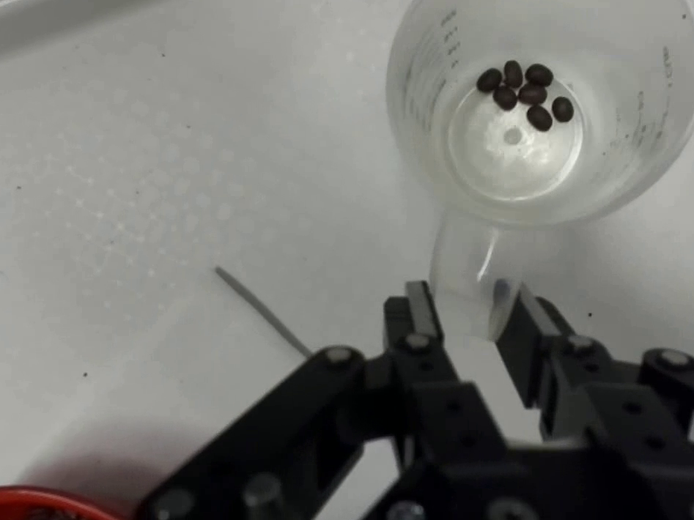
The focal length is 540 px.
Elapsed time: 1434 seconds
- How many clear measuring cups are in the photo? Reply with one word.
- One
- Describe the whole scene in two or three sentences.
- A black robotic gripper reaches over a pale surface toward the handle of a clear plastic measuring cup with a few dark brown beans in the bottom. A thin grey strip lies on the surface to the left of the gripper. Part of a red-rimmed container shows in the bottom left corner.
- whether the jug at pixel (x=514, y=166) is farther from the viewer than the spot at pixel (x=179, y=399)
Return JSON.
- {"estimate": false}
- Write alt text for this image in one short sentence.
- A black gripper at the handle of a clear measuring cup holding a few dark beans.
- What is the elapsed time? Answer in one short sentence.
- The elapsed time is 1434 seconds.
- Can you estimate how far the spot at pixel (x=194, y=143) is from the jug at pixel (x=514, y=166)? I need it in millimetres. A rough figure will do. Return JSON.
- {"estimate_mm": 139}
